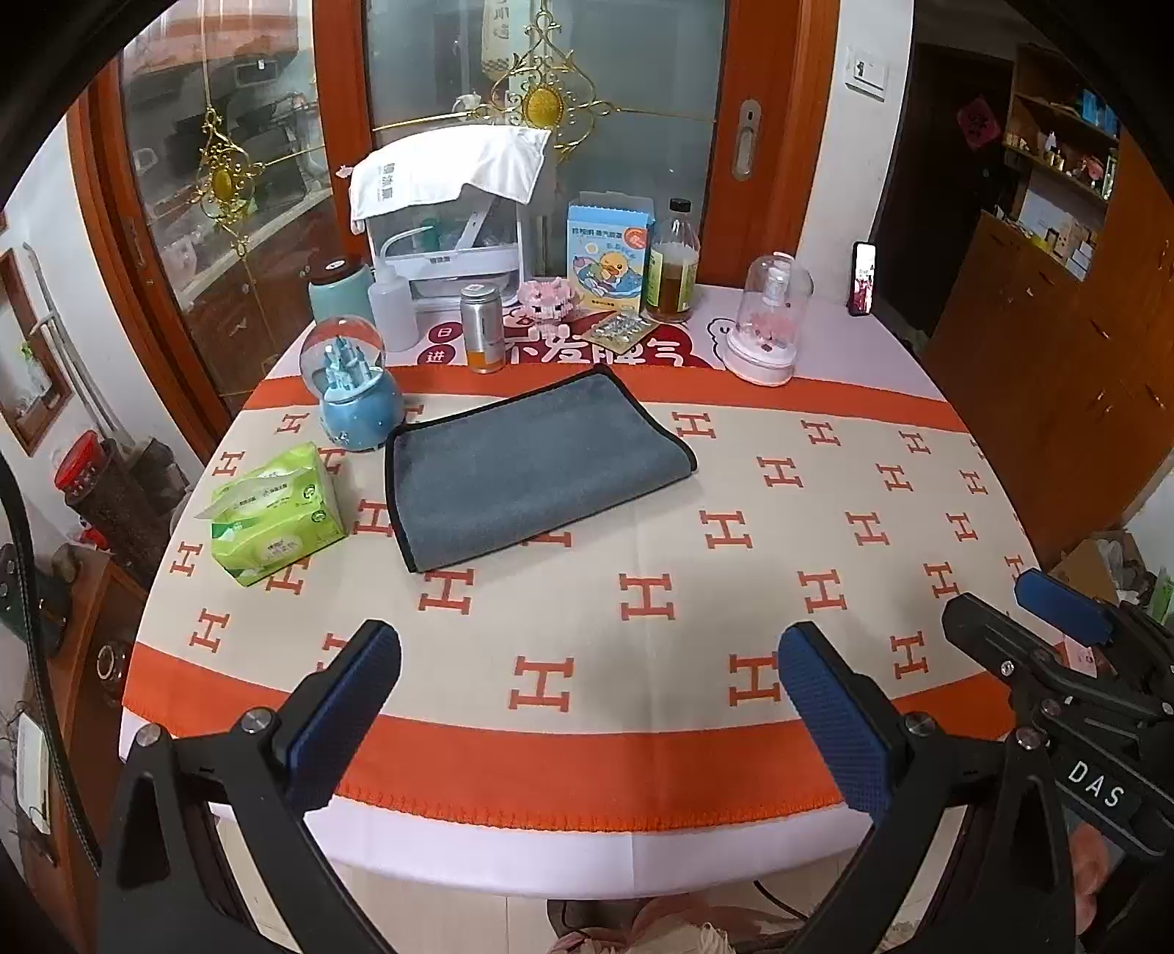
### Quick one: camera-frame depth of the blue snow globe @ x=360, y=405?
43.5 centimetres

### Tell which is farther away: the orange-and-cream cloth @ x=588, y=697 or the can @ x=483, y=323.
the can

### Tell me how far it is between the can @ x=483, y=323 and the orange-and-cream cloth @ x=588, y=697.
43.4 centimetres

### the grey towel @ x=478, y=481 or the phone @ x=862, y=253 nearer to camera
the grey towel

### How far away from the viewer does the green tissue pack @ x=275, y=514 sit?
34.6 centimetres

